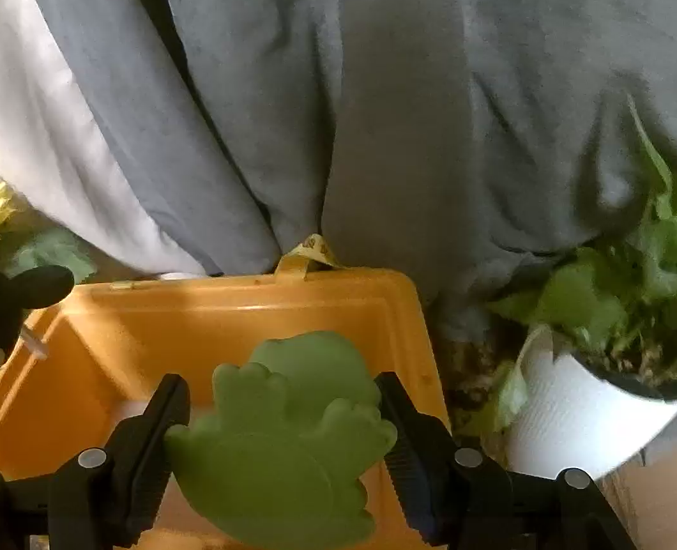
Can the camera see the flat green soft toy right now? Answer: yes
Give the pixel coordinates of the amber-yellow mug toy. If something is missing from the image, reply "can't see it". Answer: can't see it
